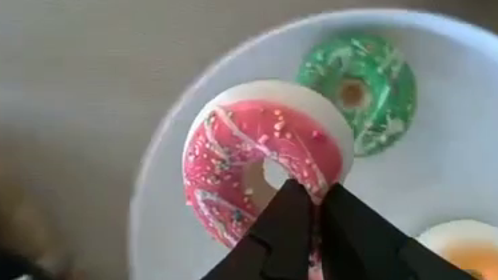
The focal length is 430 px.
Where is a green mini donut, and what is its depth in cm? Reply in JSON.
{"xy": [354, 70], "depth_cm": 16.4}
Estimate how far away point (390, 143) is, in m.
0.166
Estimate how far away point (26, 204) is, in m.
0.215
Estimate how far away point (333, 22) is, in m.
0.162
